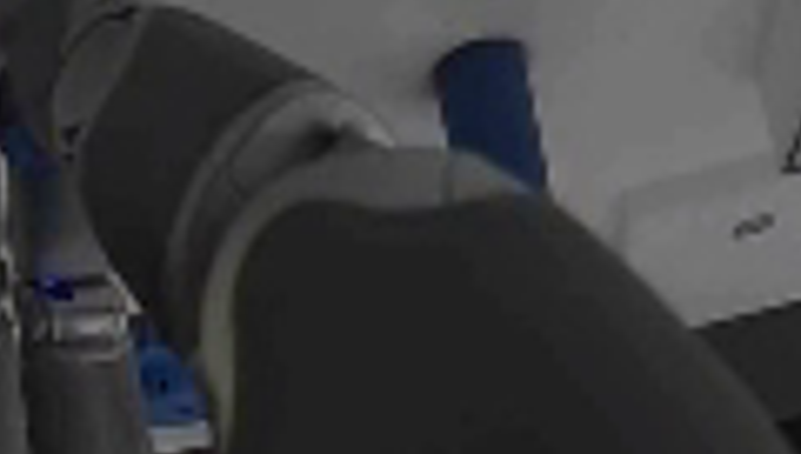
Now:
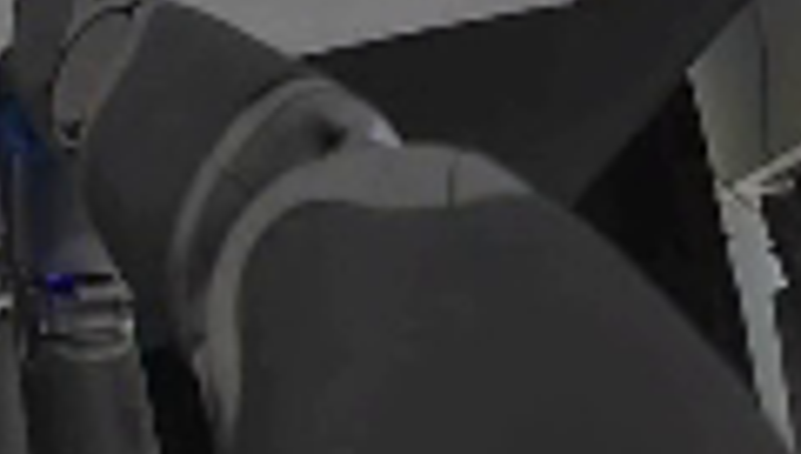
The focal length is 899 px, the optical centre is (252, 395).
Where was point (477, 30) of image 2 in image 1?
out of view
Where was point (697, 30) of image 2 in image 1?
out of view
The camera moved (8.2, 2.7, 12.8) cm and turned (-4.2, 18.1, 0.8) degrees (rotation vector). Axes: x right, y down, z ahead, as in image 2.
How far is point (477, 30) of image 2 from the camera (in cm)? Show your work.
Match in image 1: out of view, so can't triangulate
Estimated depth ≈ 29.2 cm
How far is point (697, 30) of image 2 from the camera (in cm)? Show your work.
Match in image 1: out of view, so can't triangulate
Estimated depth ≈ 32.6 cm
